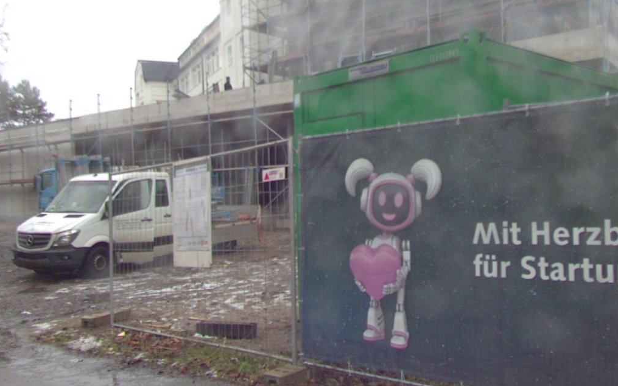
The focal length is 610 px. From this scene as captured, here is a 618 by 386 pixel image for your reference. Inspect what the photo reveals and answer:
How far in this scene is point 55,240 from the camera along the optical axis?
12515 mm

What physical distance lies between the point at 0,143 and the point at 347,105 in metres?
38.2

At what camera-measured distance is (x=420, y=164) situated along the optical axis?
4249 mm

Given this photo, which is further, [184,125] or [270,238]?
[184,125]

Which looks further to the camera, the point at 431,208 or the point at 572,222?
the point at 431,208

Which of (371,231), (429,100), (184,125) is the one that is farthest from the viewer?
(184,125)

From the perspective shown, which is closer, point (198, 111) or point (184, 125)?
point (198, 111)

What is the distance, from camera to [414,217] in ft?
14.1

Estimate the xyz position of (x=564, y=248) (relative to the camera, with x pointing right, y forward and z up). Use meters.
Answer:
(1.52, 3.56, -0.32)

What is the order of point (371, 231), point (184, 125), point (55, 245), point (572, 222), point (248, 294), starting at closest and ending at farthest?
point (572, 222) → point (371, 231) → point (248, 294) → point (55, 245) → point (184, 125)

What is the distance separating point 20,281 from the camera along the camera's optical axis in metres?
13.0

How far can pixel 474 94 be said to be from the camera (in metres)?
5.03

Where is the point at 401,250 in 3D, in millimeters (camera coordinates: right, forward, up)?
(665, 4320, -401)

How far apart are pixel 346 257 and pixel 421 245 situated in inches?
26.1

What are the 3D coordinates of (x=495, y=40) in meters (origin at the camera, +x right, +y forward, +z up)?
(1.60, 5.14, 1.26)

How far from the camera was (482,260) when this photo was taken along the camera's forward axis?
389cm

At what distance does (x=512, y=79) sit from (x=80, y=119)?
103 ft

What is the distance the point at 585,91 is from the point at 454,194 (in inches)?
124

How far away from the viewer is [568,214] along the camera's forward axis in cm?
356

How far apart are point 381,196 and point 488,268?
3.13 ft

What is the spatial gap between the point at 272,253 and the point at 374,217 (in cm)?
1254

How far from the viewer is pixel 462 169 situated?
4.04 metres

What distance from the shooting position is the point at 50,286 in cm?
1198
